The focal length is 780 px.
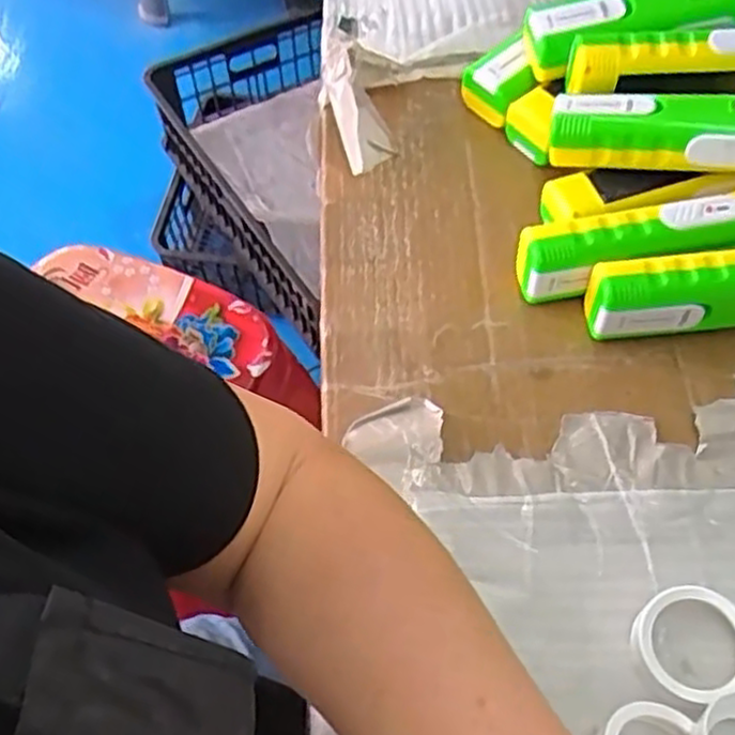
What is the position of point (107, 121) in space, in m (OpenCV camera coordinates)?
(-0.467, -0.436, 1.524)

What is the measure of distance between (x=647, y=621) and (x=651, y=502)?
0.066 metres

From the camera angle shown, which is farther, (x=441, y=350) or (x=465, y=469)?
(x=441, y=350)

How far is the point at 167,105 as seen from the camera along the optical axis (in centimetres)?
109.7

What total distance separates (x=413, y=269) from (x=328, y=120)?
0.121 meters

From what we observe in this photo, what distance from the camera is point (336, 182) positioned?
0.496 meters

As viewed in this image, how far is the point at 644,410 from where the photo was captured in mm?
403

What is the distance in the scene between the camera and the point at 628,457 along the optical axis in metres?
0.390

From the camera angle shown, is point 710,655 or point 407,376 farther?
point 407,376

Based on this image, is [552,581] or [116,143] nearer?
[552,581]

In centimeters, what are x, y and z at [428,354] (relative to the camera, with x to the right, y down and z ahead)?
(3.5, -0.5, 43.1)

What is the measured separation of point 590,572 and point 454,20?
0.363m

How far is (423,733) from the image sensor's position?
0.214 metres

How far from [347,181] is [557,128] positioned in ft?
0.431

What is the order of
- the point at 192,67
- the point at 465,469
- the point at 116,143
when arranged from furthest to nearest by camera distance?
the point at 116,143 > the point at 192,67 > the point at 465,469

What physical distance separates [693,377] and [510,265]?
122mm

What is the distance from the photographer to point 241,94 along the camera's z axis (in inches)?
48.06

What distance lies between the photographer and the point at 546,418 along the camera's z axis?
0.408 m

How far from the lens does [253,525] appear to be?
0.905 ft

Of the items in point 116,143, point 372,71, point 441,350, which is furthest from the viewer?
point 116,143

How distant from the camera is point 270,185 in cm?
120.8

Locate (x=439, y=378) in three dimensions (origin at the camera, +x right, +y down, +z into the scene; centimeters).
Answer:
(4.0, 0.8, 42.1)

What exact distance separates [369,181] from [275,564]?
0.943ft
